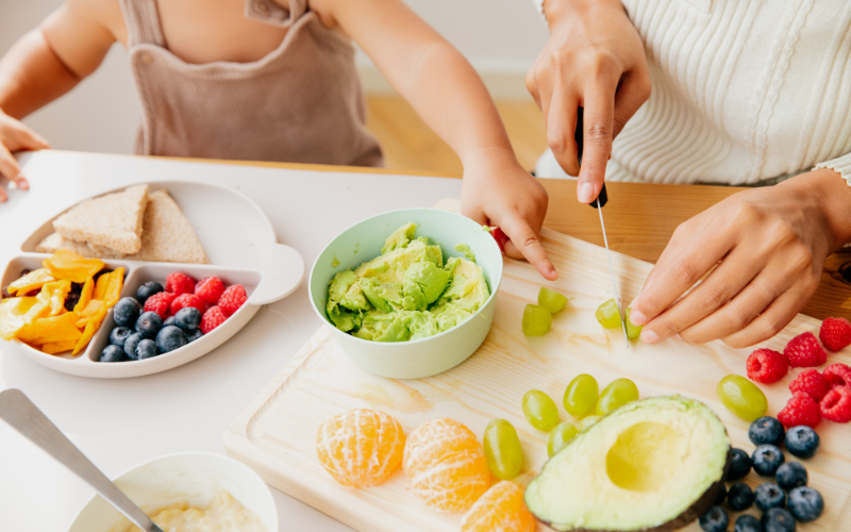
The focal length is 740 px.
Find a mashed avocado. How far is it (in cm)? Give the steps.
Position in the image: (407, 292)
Endpoints: (327, 309), (482, 275)
Apparent size = sqrt((482 - 327)^2 + (309 - 275)^2) = 159 px
Physical size ≈ 8.2 cm
Distance from the camera = focal length * physical size / apparent size = 740 * 8.2 / 159 = 38.2 cm
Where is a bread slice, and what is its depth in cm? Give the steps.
Position in the image: (107, 220)
Endpoints: (55, 230), (144, 212)
Apparent size = sqrt((144 - 55)^2 + (230 - 212)^2) = 91 px
Physical size ≈ 5.7 cm
Distance from the camera = focal length * physical size / apparent size = 740 * 5.7 / 91 = 46.4 cm
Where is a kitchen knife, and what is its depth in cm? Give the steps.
Position in the image: (602, 225)
Endpoints: (577, 110), (628, 348)
Apparent size = sqrt((628 - 577)^2 + (348 - 110)^2) = 243 px
Physical size ≈ 13.6 cm
Distance from the camera = focal length * physical size / apparent size = 740 * 13.6 / 243 = 41.4 cm
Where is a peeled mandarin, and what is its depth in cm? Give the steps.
Position in the image: (446, 465)
Endpoints: (424, 422), (467, 508)
Apparent size = sqrt((467 - 424)^2 + (508 - 422)^2) = 96 px
Physical size ≈ 4.2 cm
Distance from the camera = focal length * physical size / apparent size = 740 * 4.2 / 96 = 32.4 cm
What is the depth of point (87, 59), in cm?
61.8
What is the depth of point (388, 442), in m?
0.336
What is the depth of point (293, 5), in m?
0.548
